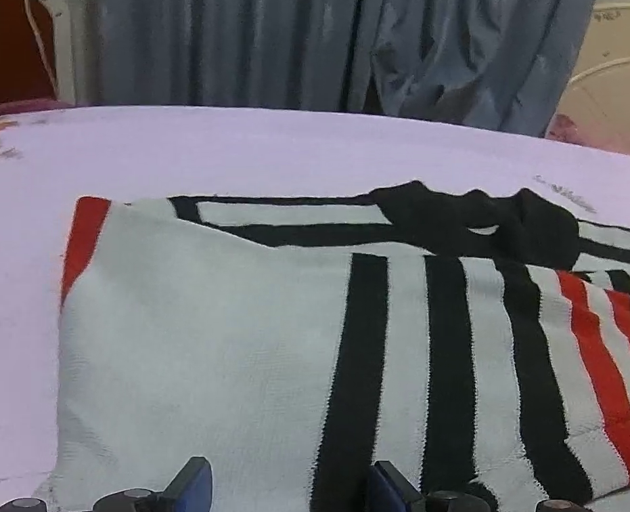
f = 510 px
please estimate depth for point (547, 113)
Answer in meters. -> 1.372 m
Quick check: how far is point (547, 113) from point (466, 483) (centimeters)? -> 148.3 cm
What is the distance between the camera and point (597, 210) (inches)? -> 15.1 in
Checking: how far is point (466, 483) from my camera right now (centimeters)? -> 14.3 cm
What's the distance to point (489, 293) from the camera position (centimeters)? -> 22.4 cm
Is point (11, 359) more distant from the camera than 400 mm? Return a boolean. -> false
